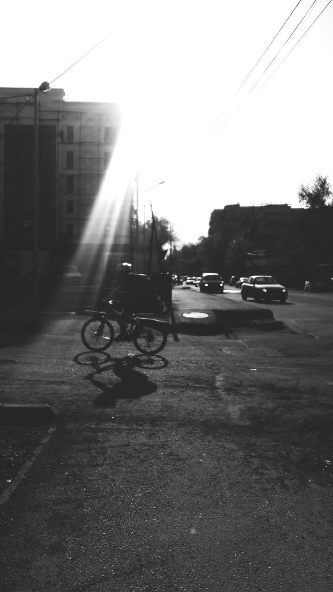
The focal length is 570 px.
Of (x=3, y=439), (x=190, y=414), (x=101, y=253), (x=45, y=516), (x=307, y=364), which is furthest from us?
(x=101, y=253)

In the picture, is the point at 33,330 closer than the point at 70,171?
Yes

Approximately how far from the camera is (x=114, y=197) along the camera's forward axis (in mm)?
61469

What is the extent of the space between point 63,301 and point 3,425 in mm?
18893

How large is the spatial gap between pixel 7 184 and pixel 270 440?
5708 centimetres

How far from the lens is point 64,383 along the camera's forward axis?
7.88 metres

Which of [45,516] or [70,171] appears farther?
[70,171]

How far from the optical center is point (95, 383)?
801 cm

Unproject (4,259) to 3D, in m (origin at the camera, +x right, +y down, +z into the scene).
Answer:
(-13.55, -3.07, 47.69)

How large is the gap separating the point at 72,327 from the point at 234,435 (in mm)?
11017

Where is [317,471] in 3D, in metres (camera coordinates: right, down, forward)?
(1.19, 1.38, 4.50)

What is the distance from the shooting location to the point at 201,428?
573cm

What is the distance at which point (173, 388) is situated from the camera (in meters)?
7.71

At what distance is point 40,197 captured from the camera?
60250mm

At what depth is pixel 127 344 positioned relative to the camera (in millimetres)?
12312

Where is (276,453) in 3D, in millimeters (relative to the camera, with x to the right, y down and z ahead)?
(958, 1369, 4973)

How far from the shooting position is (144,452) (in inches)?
195

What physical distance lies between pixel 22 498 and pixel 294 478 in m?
2.00

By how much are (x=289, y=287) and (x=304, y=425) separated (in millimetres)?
73717

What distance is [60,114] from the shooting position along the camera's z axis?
59438 millimetres

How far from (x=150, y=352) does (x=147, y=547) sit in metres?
7.40

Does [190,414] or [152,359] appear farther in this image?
[152,359]

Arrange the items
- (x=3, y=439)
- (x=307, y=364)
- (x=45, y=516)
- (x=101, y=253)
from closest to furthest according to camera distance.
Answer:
(x=45, y=516) < (x=3, y=439) < (x=307, y=364) < (x=101, y=253)
